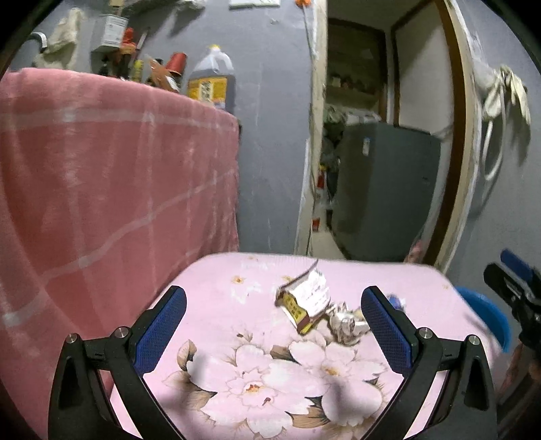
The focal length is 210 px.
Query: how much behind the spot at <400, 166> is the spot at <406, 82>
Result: roughly 20.2 cm
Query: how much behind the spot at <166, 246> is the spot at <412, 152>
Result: roughly 63.4 cm
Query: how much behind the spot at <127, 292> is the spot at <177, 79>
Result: roughly 31.2 cm
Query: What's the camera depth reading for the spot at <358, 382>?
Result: roughly 13.1 cm
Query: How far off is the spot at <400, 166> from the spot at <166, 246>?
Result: roughly 112.0 cm
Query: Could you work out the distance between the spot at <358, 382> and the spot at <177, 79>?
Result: roughly 79.3 cm
